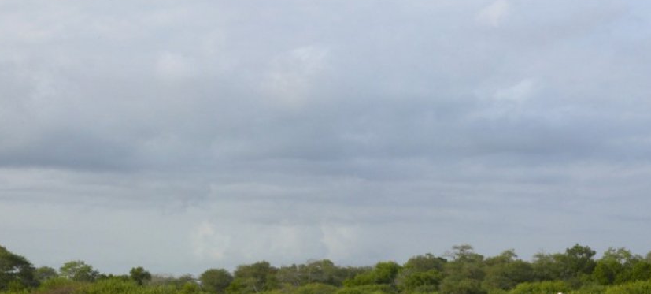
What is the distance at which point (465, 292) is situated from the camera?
241 feet

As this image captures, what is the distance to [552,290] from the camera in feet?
238

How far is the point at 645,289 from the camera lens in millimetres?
47685

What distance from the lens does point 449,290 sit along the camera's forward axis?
73792 millimetres

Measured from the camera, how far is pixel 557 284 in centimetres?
7511

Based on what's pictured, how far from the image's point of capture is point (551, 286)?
7480 centimetres

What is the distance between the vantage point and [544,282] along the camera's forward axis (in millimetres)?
79417
